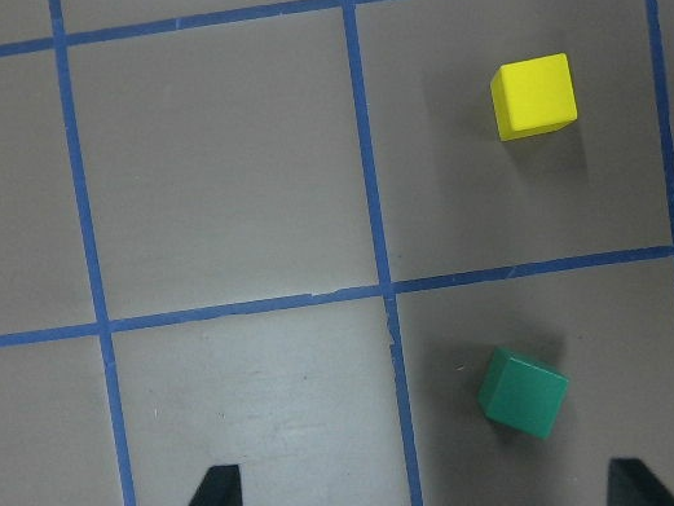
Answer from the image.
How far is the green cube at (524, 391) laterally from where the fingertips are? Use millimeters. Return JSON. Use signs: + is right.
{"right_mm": 97}
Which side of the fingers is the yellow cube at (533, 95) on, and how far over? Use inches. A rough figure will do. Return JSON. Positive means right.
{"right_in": 4}
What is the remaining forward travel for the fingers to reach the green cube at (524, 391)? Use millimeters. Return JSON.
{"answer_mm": 279}
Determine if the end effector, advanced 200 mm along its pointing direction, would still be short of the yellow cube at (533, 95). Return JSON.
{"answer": true}
